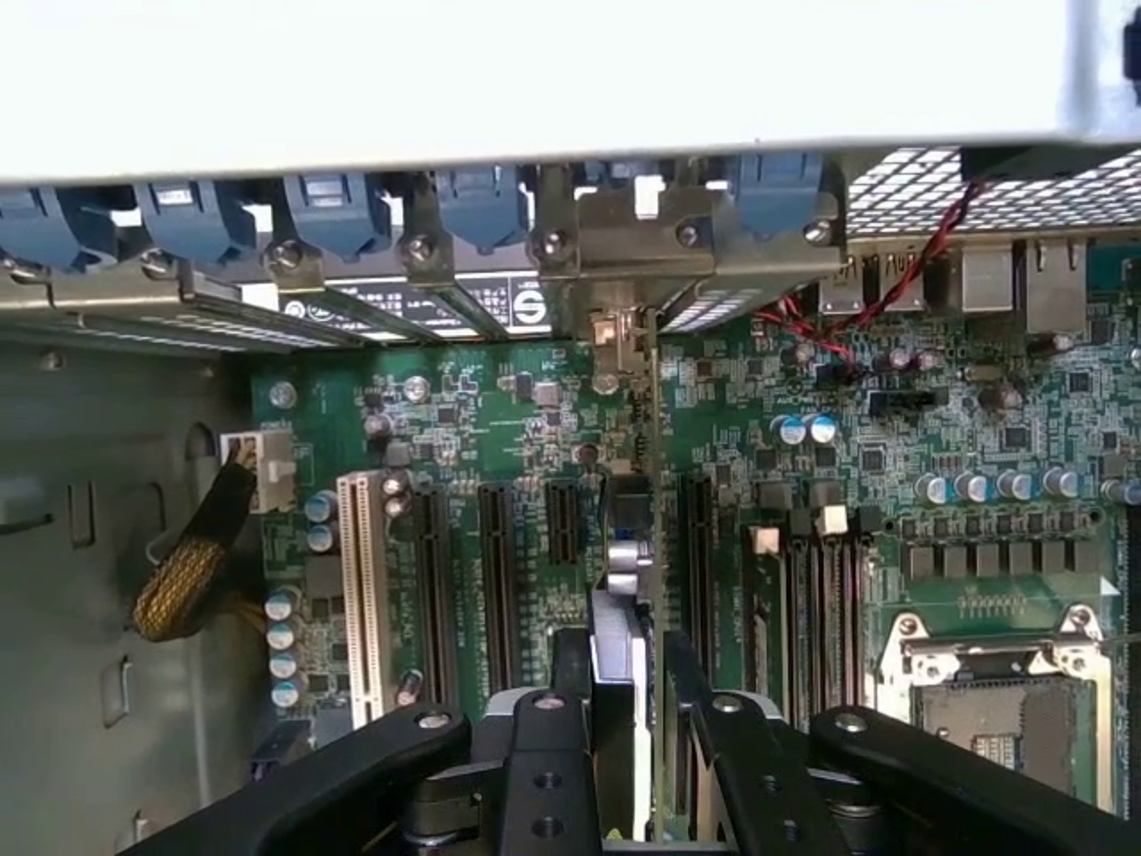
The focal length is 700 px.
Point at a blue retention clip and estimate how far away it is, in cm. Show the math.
Pixel: (478, 200)
Edge pixels: (442, 214), (525, 202)
Size in pixels = √((525 - 442)² + (214 - 202)²) = 84 px
Actual size ≈ 1.2 cm
Depth = focal length · actual size / size in pixels = 700 · 1.2 / 84 = 10.0 cm
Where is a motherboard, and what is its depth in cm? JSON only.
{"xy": [838, 537], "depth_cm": 21.4}
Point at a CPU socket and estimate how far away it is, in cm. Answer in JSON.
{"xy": [999, 705], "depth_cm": 22.1}
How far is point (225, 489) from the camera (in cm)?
16.9
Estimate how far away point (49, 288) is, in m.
0.108
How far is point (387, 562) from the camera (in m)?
0.220
